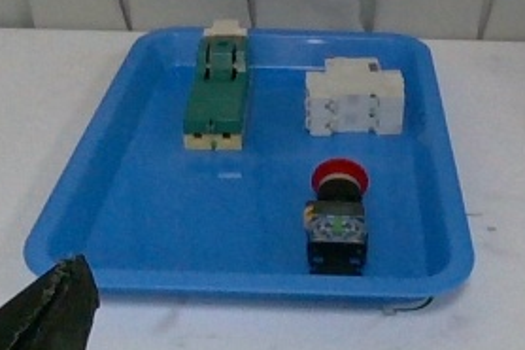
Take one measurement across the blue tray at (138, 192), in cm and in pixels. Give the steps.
True size: about 25.7 cm
Edge pixels: (75, 155), (458, 173)
Size in pixels = sqrt((458 - 75)^2 + (173 - 155)^2) = 383 px
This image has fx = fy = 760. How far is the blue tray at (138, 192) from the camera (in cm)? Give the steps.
Distance = focal length * true size / size in pixels = 760 * 25.7 / 383 = 51.0 cm
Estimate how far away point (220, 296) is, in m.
0.434
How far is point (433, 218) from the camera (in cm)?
48.1
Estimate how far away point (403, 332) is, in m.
0.424
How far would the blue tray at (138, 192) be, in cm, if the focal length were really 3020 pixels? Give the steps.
Distance = focal length * true size / size in pixels = 3020 * 25.7 / 383 = 202.6 cm
